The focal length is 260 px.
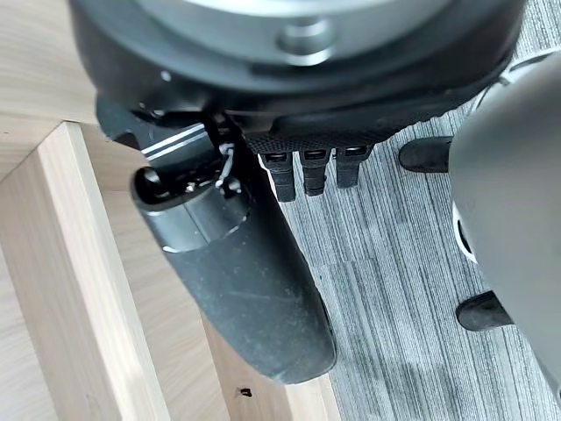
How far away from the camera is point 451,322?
0.575m

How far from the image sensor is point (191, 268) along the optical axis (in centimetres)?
6.3

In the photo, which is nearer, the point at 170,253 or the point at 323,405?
the point at 170,253

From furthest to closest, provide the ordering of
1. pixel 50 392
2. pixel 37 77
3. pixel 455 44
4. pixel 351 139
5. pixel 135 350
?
pixel 50 392 > pixel 135 350 > pixel 37 77 > pixel 351 139 > pixel 455 44

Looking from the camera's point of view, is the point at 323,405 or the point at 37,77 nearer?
the point at 37,77

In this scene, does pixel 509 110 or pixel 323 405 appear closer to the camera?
pixel 509 110

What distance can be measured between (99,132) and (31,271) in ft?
0.836

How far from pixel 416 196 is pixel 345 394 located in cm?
55.3

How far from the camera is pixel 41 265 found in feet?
1.240

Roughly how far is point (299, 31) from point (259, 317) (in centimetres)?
6.3

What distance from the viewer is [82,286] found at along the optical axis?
1.094 ft

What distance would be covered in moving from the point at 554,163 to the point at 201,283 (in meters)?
0.132

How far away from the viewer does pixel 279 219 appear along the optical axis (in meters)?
0.072

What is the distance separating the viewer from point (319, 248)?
0.677 m

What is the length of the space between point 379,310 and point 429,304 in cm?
10.7

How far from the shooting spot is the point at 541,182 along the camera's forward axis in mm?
104

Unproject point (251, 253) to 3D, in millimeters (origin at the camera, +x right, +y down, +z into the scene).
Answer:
(-7, 8, 64)

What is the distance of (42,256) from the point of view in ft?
1.218

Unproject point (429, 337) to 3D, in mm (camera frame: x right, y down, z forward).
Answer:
(341, 267, 601)

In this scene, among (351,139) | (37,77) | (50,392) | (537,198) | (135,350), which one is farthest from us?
(50,392)

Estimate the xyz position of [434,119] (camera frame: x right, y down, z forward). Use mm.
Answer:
(304, -195, 521)

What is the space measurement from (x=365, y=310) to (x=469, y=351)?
223mm

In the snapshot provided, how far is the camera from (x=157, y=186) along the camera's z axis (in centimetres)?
6.5
